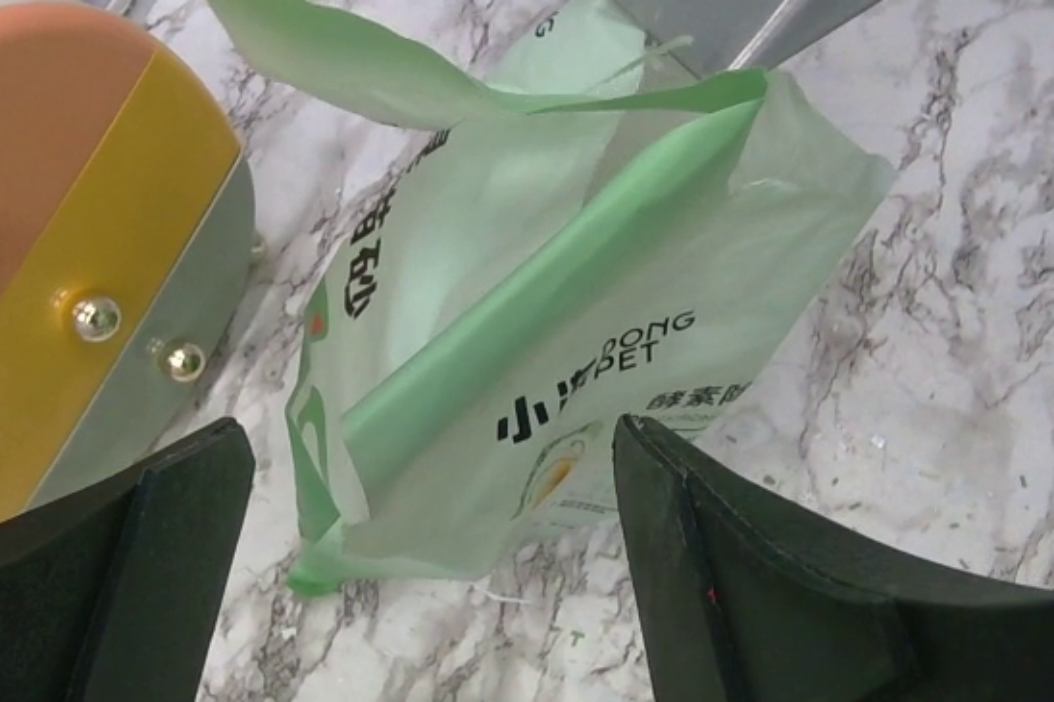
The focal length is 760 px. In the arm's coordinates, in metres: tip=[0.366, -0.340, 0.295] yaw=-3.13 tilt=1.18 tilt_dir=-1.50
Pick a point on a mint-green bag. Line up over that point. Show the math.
Mint-green bag: at (599, 249)
Where the gripper would land: (430, 434)
Gap right in the image ≈ 0.033 m
Gap up in the image ≈ 0.028 m
Image right, in the arm's axes = (cos(yaw), sin(yaw)) = (cos(-3.13), sin(-3.13)) = (-1.000, -0.012)
Image up, in the arm's axes = (-sin(yaw), cos(yaw)) = (0.012, -1.000)
Move = gap right · image right + gap up · image up = 0.033 · (-1.000, -0.012) + 0.028 · (0.012, -1.000) = (-0.033, -0.028) m
Goal = tip + move = (0.366, -0.340) + (-0.033, -0.028) = (0.333, -0.368) m
Length of the move = √((-0.033)² + (-0.028)²) = 0.043 m
Already lined up (within 0.02 m)? 0.043 ≥ 0.02, so no
